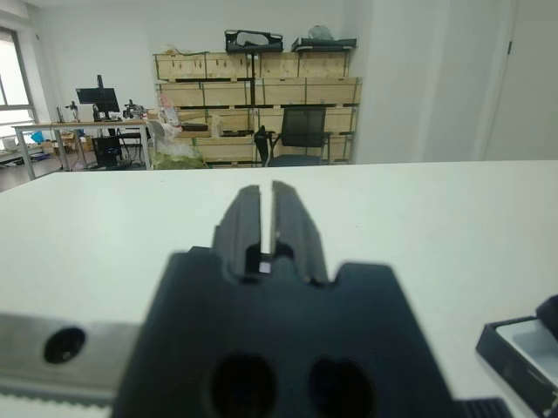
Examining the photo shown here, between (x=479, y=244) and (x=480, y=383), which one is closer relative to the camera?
(x=480, y=383)

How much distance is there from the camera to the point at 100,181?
1.929 feet

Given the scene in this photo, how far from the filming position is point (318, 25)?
257.1cm

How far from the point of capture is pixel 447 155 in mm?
2450

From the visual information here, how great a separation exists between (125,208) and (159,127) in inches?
85.69

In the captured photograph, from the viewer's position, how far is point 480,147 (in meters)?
2.39

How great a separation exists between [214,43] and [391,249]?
3.31m

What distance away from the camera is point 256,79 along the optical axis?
2.39 meters

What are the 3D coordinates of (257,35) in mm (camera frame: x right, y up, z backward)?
(-53, 1578, -2311)

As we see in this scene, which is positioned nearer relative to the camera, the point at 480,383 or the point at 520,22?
the point at 480,383

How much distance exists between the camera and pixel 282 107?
8.113 ft

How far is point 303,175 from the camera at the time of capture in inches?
22.80

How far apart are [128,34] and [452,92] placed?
4.76m

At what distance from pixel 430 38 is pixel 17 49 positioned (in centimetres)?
627.9

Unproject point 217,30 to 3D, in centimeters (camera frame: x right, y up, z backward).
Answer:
(-51.0, 199.4, -284.6)

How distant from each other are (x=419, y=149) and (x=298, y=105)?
1234 millimetres

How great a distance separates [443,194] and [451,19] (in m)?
2.54

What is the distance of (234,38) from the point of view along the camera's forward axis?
2.33 m

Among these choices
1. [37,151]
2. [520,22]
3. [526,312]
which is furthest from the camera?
[37,151]

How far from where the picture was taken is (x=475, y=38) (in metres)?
2.09

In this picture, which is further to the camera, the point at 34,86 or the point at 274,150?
the point at 34,86

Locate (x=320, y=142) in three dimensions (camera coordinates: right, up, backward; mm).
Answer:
(528, 634, -2392)

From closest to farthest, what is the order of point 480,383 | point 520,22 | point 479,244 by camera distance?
point 480,383 → point 479,244 → point 520,22
